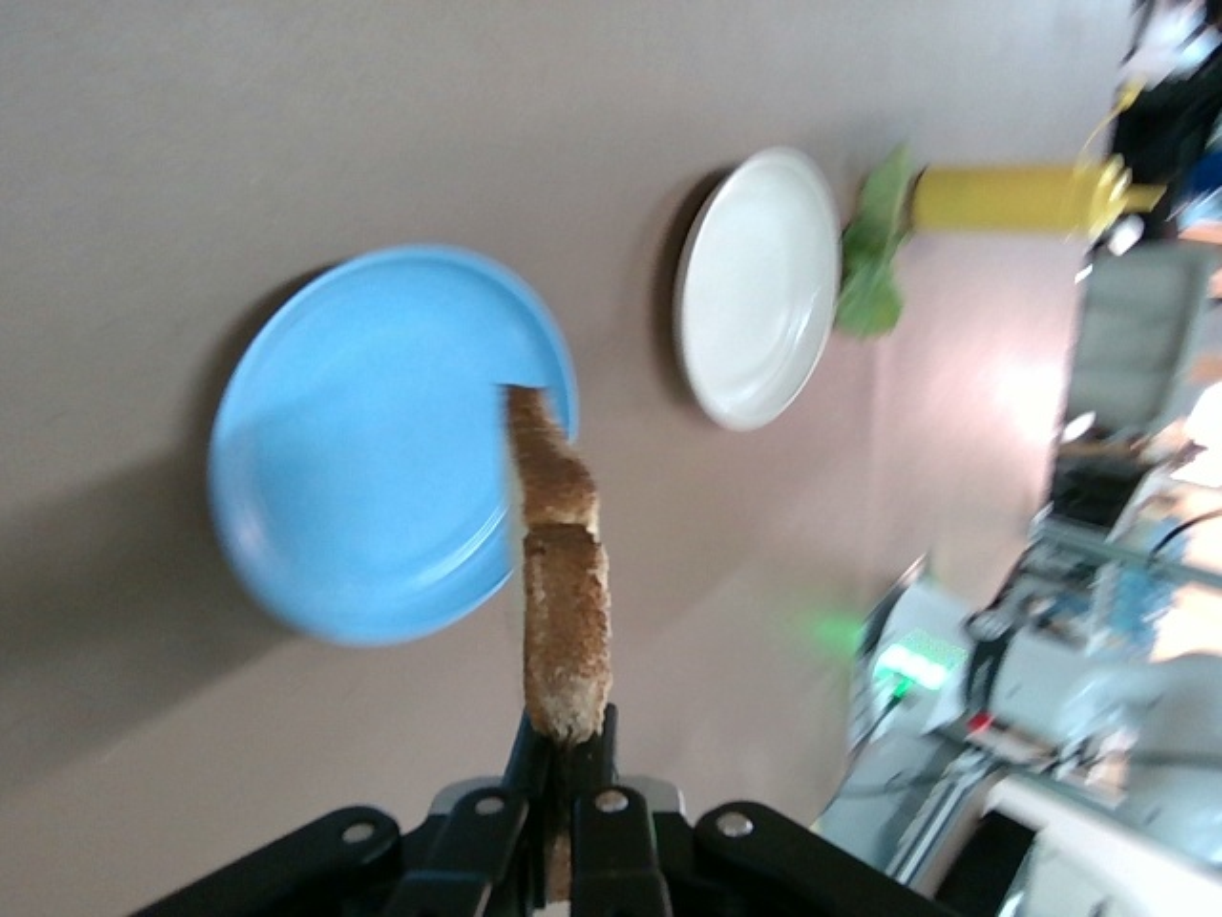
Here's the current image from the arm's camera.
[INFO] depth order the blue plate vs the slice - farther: The blue plate.
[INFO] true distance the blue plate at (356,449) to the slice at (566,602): 10 inches.
